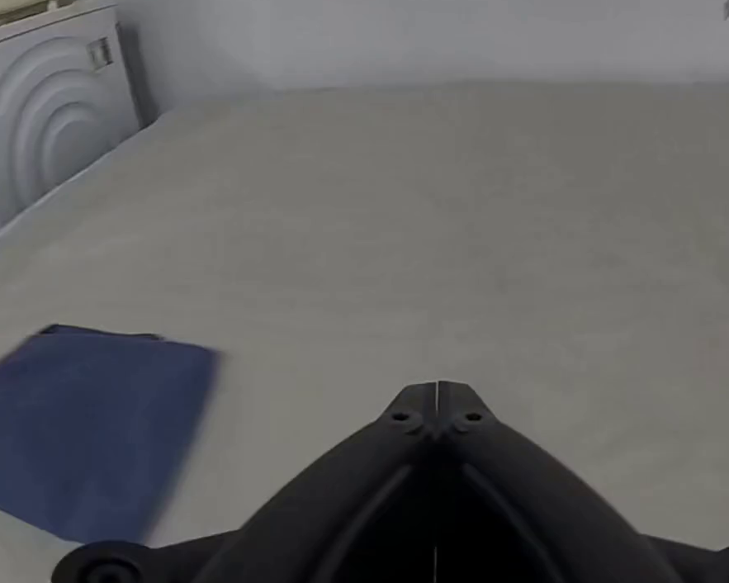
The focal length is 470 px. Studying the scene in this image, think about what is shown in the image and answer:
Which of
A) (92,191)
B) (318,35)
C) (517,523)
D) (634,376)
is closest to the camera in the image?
(517,523)

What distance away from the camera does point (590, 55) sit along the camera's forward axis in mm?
901

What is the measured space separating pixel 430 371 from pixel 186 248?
335 millimetres

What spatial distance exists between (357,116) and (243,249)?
42.7 cm

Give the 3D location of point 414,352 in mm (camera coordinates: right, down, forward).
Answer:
(39, 48, 370)

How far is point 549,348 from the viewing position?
1.129 ft

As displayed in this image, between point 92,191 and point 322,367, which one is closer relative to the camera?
point 322,367

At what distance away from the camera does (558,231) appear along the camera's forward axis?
0.45 meters

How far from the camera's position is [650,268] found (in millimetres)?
381

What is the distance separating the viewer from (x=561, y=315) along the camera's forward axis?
36.6 cm

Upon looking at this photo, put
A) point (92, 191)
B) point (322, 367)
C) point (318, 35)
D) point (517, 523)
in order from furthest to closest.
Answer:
point (318, 35), point (92, 191), point (322, 367), point (517, 523)

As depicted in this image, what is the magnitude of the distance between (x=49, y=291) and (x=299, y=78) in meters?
0.87

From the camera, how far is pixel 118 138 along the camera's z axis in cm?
111.8

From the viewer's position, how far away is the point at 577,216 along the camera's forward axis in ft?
1.53

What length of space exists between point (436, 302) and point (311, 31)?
92.9cm

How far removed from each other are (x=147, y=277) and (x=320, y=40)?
32.53 inches

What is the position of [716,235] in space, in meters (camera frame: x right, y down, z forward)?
(0.361, -0.040, 0.393)

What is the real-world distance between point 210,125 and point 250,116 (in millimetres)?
86

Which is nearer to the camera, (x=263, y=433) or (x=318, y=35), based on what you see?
(x=263, y=433)

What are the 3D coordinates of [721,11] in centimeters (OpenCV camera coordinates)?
(83.2, -61.4, 73.5)

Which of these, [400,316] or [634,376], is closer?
[634,376]

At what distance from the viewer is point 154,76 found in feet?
4.06

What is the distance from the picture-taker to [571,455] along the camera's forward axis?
0.899ft
